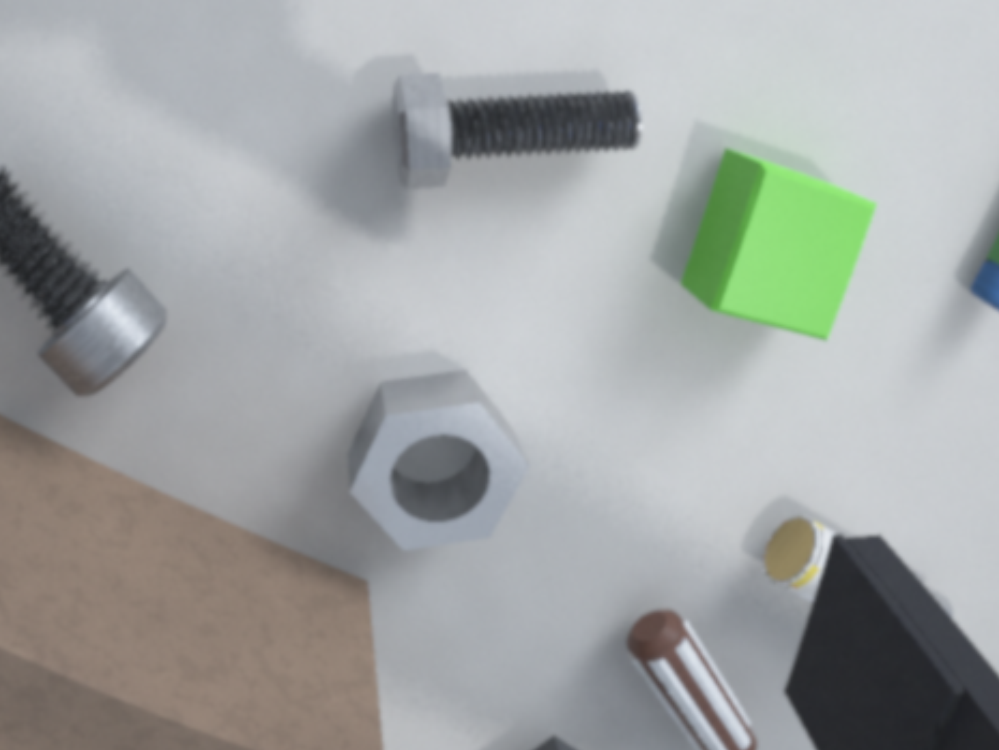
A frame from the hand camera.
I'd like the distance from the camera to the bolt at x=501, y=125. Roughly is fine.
~165 millimetres
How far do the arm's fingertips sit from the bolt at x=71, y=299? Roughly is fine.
~97 millimetres
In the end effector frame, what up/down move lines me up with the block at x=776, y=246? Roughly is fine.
up by 21 millimetres
